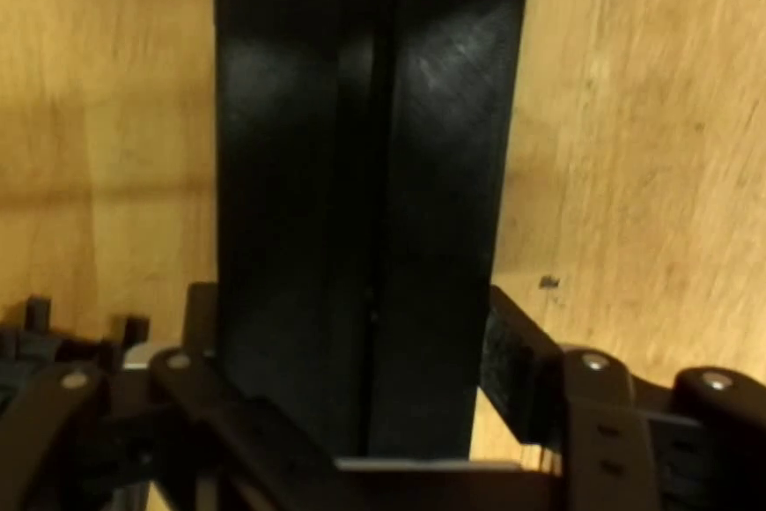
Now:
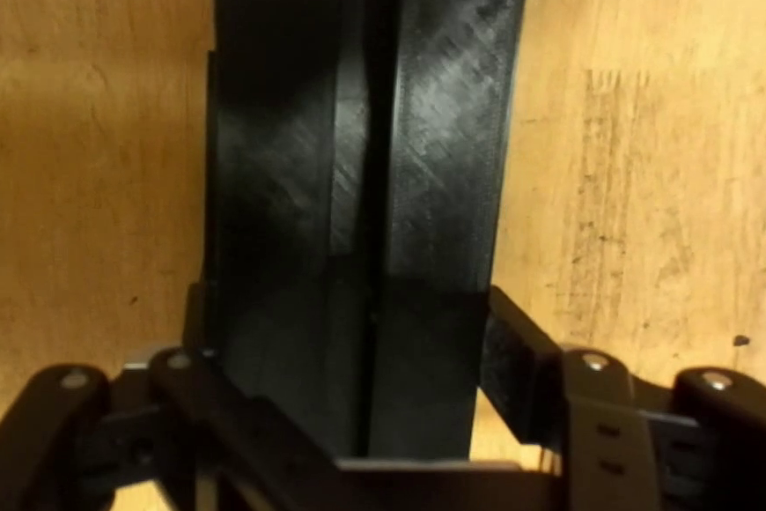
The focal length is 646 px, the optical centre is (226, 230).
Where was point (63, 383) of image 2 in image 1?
on the gripper
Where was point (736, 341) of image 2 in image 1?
out of view
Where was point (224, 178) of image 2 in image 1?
moved
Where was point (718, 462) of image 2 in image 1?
on the gripper
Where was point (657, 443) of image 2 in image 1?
on the gripper
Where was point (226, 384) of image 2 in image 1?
on the gripper
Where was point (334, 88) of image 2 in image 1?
moved
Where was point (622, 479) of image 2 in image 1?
on the gripper
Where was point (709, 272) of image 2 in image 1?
out of view
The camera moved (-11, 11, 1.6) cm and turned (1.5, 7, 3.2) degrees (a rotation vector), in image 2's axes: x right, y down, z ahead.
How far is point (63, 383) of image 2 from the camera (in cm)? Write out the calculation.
Same point in image 1: it moves with the camera, so can't triangulate
Estimated depth: about 11.1 cm
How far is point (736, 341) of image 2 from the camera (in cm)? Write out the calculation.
Same point in image 1: out of view, so can't triangulate
Estimated depth: about 24.4 cm
